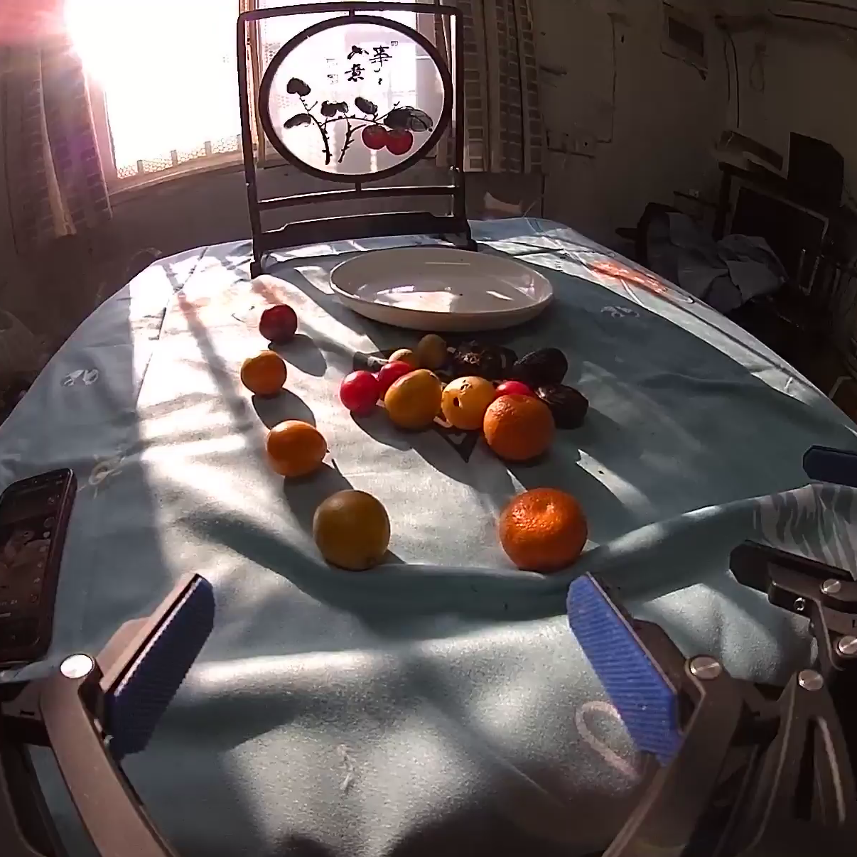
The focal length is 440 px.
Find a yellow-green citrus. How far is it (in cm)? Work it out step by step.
Location: (350, 529)
Endpoints: (351, 489), (351, 570)
Span in the image = 570 − 489 = 81 px
Actual span ≈ 4.0 cm
Depth = focal length × actual span ÷ span in the image = 440 × 4.0 ÷ 81 = 21.7 cm
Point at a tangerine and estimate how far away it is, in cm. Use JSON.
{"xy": [542, 529], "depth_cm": 19.4}
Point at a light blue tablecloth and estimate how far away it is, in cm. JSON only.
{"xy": [389, 710], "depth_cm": 14.6}
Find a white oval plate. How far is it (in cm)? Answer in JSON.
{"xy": [440, 288], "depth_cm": 51.4}
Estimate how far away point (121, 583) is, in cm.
20.8
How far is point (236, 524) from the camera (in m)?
0.236
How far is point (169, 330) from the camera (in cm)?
45.1
